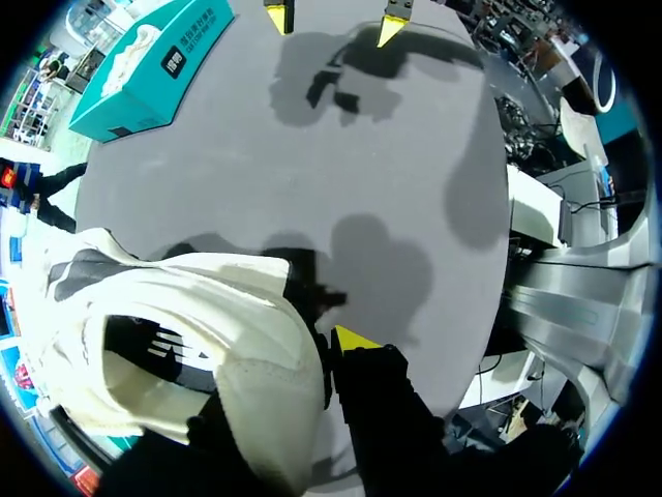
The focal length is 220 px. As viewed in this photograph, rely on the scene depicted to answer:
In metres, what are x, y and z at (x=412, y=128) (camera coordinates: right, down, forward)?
(0.133, -0.177, 0.273)

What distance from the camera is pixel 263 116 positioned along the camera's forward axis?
279mm

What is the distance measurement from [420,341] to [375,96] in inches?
14.70

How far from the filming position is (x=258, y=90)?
27.9 centimetres

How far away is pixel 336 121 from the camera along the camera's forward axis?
277mm

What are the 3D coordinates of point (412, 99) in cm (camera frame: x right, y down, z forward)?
(14.3, -23.7, 27.2)

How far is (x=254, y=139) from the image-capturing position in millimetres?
280

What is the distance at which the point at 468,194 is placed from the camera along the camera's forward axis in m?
0.271

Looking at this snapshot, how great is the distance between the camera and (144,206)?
0.936 ft

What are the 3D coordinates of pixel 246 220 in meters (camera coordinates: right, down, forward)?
(-0.103, -0.037, 0.281)

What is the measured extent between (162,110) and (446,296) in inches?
21.69

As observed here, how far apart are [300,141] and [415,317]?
292 millimetres

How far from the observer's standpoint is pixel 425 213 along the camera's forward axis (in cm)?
27.4

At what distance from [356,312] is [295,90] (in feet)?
1.121

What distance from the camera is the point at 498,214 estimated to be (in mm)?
269

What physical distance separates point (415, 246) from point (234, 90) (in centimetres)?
38.2

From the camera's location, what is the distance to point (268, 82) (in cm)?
27.9

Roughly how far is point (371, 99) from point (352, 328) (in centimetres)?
33.6
